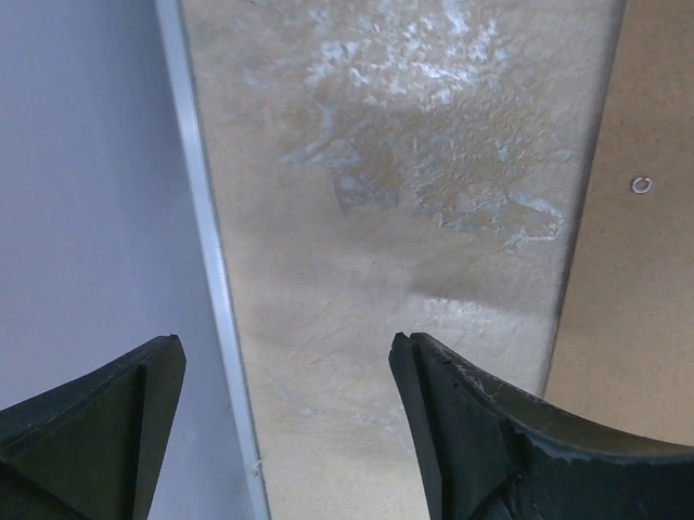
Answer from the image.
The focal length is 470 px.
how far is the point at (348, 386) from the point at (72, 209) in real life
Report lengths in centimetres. 13 centimetres
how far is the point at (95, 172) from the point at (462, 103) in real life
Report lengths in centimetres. 14 centimetres
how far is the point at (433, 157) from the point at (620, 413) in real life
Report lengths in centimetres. 11 centimetres
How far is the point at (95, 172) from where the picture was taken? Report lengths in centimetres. 18 centimetres
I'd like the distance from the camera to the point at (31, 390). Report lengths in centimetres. 16 centimetres
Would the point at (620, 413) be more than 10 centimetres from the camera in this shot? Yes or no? Yes
